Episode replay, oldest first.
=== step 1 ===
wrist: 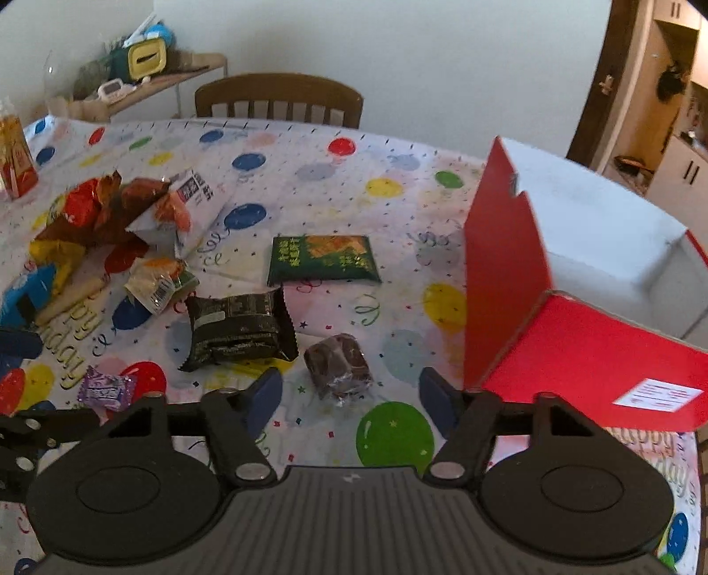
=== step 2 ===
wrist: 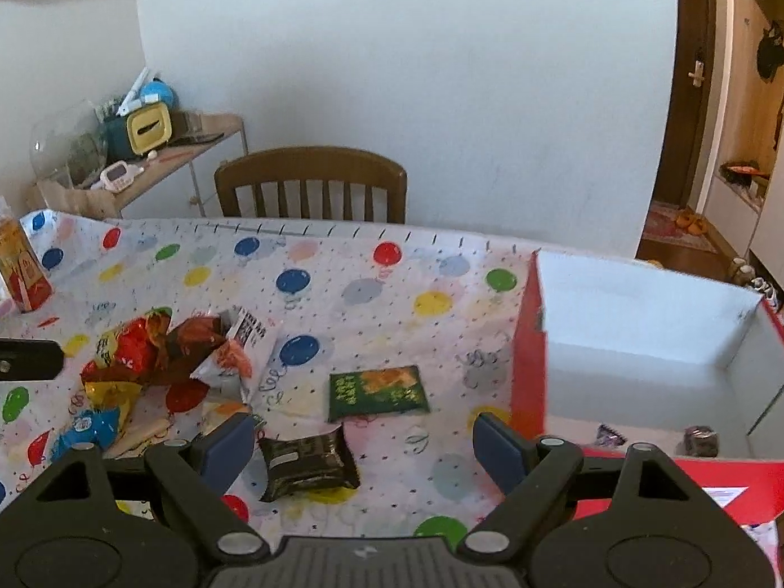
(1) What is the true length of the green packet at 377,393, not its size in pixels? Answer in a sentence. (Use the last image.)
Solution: I'd put the green packet at 377,393 at 8.4 cm.
